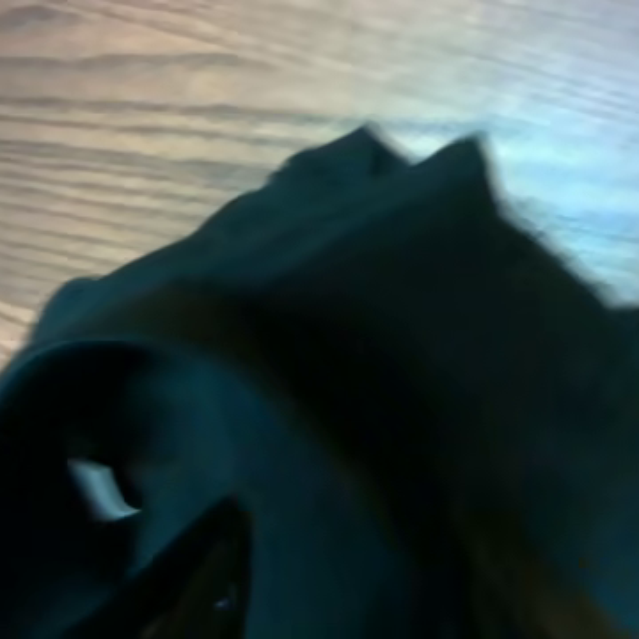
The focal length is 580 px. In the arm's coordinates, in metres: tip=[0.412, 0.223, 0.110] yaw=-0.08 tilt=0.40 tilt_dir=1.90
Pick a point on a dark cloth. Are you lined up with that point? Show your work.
Dark cloth: pixel (480, 410)
Spot straight below the gripper: (400, 393)
Offset right in the image ≈ 0.027 m
Offset up in the image ≈ -0.001 m
Image right, in the arm's axes = (cos(yaw), sin(yaw)) = (cos(-0.08), sin(-0.08)) = (0.997, -0.080)
Image up, in the arm's axes = (-sin(yaw), cos(yaw)) = (0.080, 0.997)
Move = offset right × image right + offset up × image up = 0.027 × (0.997, -0.080) + (-0.001) × (0.080, 0.997) = (0.027, -0.003) m
New position = tip + move = (0.412, 0.223) + (0.027, -0.003) = (0.439, 0.220) m
Distance to move = √(0.027² + (-0.003)²) = 0.027 m
Lined up (within 0.02 m)? 0.027 ≥ 0.02, so no
